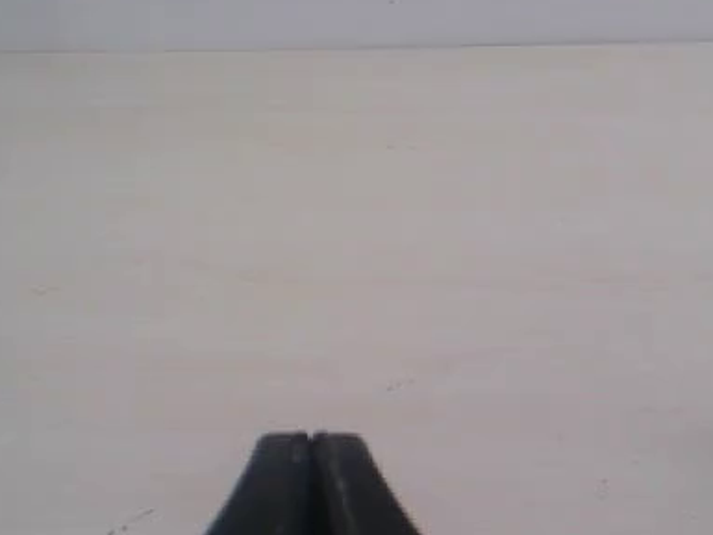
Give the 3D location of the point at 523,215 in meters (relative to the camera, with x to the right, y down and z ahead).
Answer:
(0.086, -0.027, 0.476)

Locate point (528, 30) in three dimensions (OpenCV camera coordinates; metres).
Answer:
(0.121, -0.168, 0.652)

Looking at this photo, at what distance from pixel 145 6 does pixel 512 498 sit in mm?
464

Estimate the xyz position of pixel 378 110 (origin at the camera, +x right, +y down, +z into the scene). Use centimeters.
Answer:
(1.4, -10.0, 57.9)

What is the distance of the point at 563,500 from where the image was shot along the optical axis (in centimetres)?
33.0

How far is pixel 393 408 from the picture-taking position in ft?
1.209

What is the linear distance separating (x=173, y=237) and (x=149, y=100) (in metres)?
0.168

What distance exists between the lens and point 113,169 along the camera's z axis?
1.734ft

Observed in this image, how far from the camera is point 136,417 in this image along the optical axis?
1.205 ft

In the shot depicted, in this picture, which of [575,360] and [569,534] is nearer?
[569,534]

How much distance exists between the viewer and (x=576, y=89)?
59.1 centimetres

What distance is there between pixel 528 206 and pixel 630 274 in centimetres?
7.2

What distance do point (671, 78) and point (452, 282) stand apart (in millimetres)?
261

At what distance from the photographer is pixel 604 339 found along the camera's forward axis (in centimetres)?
39.7

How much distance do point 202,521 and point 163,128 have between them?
1.014 ft

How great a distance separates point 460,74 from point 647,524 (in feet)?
1.203

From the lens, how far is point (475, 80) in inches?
23.87

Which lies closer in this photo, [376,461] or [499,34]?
[376,461]

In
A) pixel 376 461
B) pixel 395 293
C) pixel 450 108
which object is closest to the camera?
pixel 376 461

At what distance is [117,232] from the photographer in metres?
0.475

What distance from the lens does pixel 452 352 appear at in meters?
0.394

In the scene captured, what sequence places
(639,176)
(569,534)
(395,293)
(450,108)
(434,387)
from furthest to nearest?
1. (450,108)
2. (639,176)
3. (395,293)
4. (434,387)
5. (569,534)

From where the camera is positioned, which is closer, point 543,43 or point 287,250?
point 287,250
